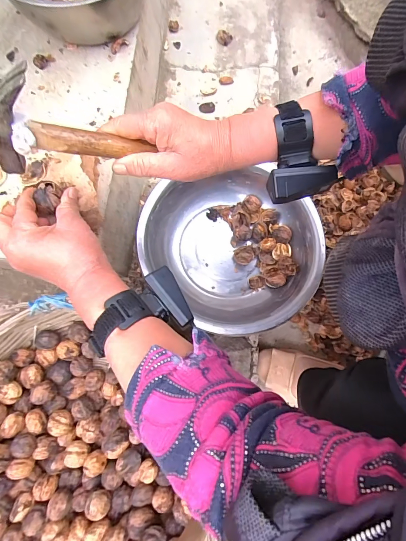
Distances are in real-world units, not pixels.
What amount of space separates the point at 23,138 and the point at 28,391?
1.342 feet

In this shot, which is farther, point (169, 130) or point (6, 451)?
point (6, 451)

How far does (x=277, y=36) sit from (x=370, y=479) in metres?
0.858

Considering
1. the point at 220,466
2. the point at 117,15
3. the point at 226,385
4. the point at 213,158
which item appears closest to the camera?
the point at 220,466

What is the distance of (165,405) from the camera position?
253 mm

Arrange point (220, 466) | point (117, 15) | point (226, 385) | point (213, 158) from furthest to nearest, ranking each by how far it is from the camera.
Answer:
point (117, 15) → point (213, 158) → point (226, 385) → point (220, 466)

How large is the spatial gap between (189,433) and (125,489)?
0.352m

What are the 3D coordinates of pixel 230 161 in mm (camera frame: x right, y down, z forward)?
(29, -111, 308)

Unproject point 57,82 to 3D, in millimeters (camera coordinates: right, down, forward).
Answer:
(-227, -300, 494)

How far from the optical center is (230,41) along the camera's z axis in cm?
67.4

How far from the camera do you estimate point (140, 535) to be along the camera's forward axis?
18.81 inches

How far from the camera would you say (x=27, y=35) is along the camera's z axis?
1.659ft

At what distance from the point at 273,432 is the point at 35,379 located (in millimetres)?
433

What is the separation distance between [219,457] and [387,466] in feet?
0.344

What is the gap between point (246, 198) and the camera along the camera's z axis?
600 millimetres

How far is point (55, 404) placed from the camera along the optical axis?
53.7cm

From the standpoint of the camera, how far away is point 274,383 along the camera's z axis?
0.609 meters

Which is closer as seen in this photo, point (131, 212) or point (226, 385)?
point (226, 385)

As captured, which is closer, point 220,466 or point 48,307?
point 220,466

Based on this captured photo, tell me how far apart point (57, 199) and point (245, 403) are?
295mm

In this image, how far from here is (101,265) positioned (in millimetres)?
342

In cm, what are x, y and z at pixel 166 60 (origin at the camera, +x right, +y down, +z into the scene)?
(-7.8, -46.8, 66.2)

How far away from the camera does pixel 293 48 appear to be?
74.0 centimetres
